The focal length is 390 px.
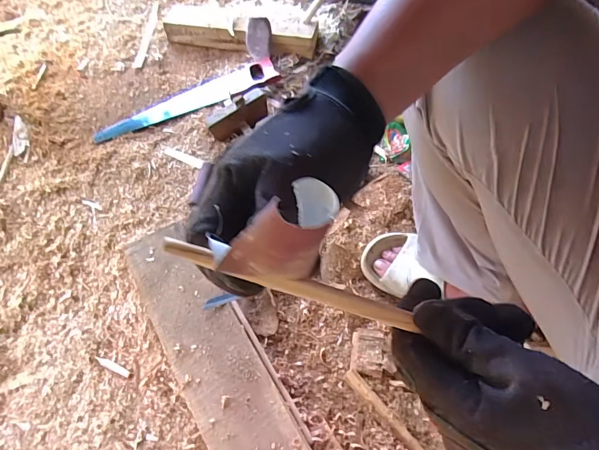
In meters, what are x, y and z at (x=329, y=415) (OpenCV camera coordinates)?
(0.046, 0.295, 0.605)

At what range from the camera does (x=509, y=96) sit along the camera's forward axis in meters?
0.338

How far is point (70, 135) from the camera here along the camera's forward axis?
93.3cm

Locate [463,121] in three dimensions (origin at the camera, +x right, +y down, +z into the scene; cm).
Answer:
(15.1, -9.5, 35.9)

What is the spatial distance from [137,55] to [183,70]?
164 mm

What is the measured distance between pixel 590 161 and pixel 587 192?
0.090 feet

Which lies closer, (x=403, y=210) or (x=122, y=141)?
(x=403, y=210)

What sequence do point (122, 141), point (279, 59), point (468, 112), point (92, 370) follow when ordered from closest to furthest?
point (468, 112), point (92, 370), point (122, 141), point (279, 59)

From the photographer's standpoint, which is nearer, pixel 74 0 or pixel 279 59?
pixel 279 59

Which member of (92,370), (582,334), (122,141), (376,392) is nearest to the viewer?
(582,334)

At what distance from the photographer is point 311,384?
2.056ft

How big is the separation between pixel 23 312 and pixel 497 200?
826 millimetres

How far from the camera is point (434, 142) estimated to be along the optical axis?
40.9 cm

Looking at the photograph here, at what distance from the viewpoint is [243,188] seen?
24.9cm

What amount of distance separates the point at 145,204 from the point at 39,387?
37.4cm

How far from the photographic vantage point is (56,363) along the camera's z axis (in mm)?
695

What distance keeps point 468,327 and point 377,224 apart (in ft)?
1.721

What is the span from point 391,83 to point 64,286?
2.458 feet

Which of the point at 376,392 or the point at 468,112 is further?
the point at 376,392

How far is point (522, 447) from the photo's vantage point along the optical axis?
0.206m

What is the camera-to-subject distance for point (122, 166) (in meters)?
0.871

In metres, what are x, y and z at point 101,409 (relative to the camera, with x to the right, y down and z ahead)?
(-0.327, 0.305, 0.648)

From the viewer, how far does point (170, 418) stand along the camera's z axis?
63.0cm
